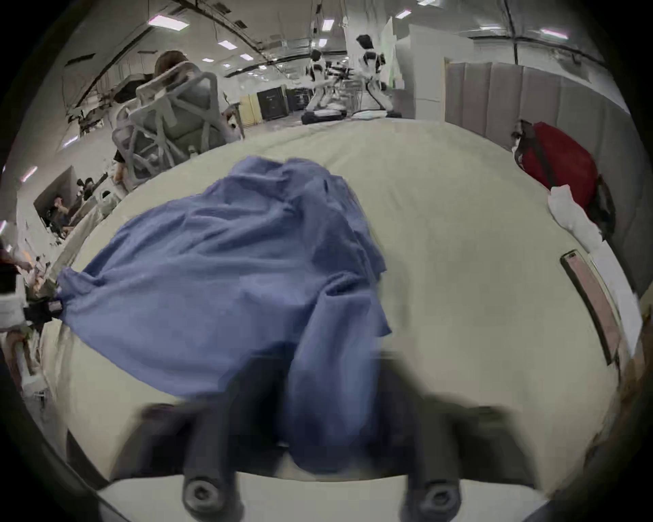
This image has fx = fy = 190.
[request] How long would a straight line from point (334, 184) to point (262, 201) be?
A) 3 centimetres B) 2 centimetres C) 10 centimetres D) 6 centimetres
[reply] C
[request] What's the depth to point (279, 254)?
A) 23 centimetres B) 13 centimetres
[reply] A
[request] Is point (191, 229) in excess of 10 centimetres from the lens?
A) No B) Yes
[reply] B
